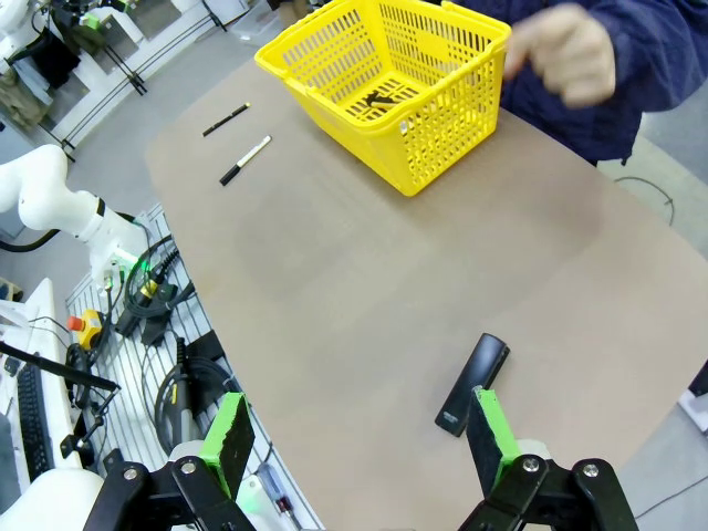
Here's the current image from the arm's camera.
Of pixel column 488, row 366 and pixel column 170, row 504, pixel column 170, row 504 is higher.
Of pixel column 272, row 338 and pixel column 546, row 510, pixel column 546, row 510 is higher.
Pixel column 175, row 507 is 388 millimeters above the table.
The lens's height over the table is 472 millimeters.
